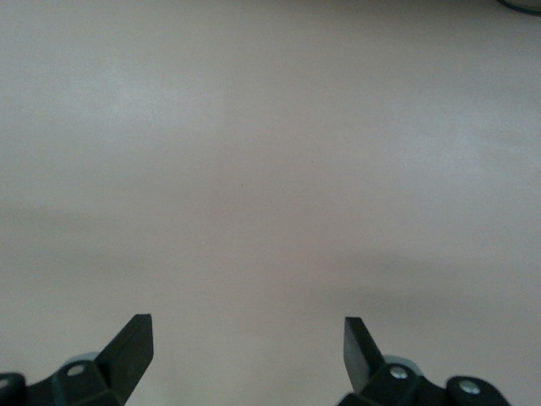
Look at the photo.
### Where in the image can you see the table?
247,347

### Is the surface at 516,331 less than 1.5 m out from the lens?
Yes

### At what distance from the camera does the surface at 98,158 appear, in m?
About 0.571 m

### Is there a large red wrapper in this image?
No

